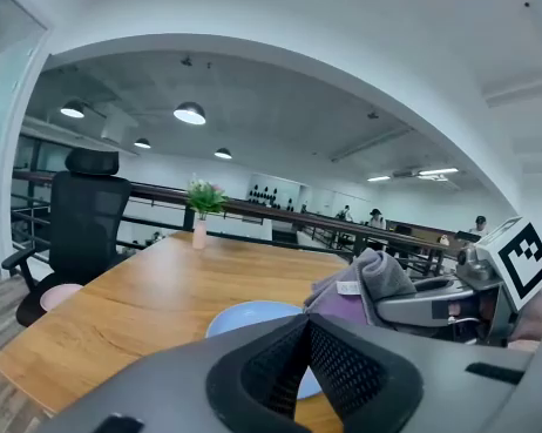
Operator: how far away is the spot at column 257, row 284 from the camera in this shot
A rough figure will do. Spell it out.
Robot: fifty-six centimetres
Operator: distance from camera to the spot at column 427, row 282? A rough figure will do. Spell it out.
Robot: seventeen centimetres
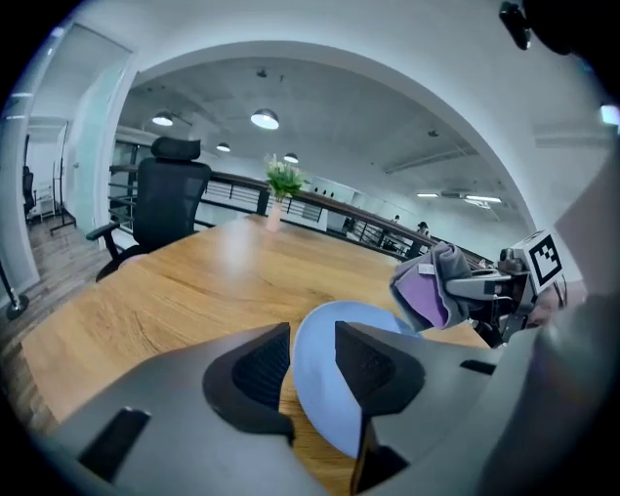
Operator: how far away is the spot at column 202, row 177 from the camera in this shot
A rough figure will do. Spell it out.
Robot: seventy-eight centimetres
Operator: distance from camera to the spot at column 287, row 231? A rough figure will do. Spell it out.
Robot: seventy-two centimetres
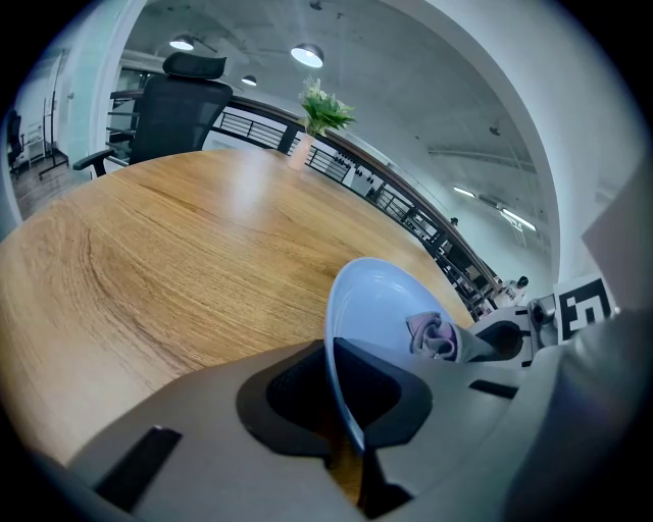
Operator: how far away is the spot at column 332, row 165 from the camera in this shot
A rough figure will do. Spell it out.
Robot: four hundred ninety-nine centimetres
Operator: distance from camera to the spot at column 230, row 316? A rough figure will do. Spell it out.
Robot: nine centimetres
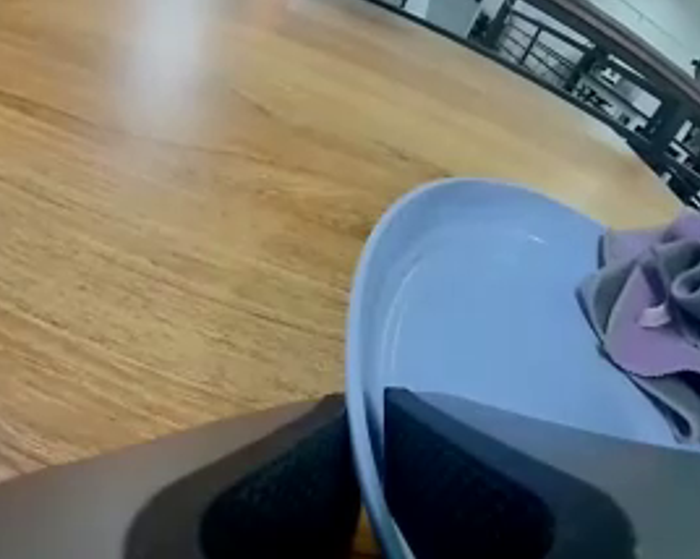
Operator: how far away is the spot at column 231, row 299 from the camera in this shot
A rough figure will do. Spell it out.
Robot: fourteen centimetres
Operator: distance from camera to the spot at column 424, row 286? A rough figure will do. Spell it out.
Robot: sixteen centimetres
